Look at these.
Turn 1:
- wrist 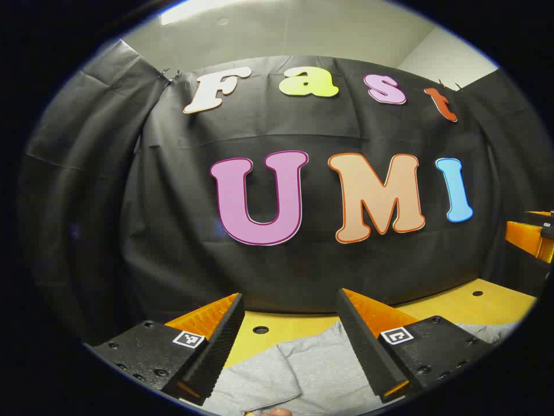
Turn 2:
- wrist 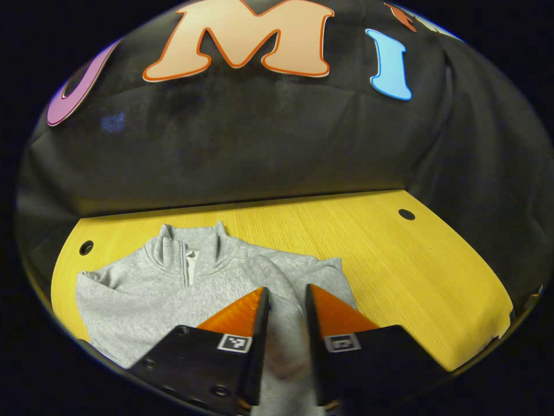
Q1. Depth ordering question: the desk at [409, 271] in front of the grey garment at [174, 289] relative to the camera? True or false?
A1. false

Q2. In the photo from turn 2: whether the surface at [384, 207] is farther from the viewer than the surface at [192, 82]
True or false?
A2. true

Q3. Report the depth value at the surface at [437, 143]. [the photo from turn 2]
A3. 406 millimetres

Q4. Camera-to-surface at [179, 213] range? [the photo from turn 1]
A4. 589 millimetres

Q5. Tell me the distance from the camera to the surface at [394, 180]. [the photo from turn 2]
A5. 479 millimetres

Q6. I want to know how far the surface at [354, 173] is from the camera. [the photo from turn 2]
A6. 420 millimetres

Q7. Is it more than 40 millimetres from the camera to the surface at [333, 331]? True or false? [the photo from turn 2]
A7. true

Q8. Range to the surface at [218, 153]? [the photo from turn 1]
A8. 593 millimetres

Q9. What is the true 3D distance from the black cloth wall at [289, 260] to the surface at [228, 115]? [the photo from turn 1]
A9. 622 millimetres

